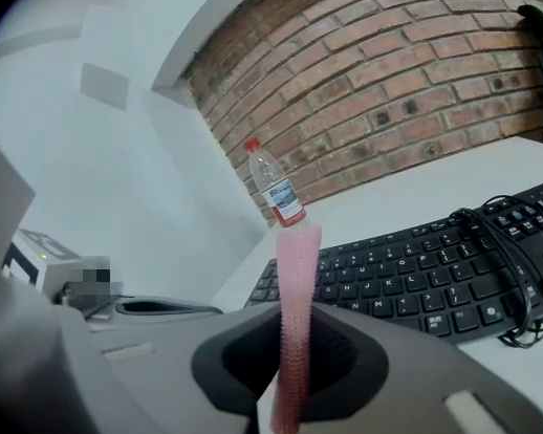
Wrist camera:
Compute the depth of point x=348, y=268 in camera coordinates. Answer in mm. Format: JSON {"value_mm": 146}
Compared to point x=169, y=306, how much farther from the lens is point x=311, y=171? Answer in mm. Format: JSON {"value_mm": 341}
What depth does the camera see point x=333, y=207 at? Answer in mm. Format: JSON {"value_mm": 384}
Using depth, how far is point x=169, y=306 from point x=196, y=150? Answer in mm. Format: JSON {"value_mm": 542}
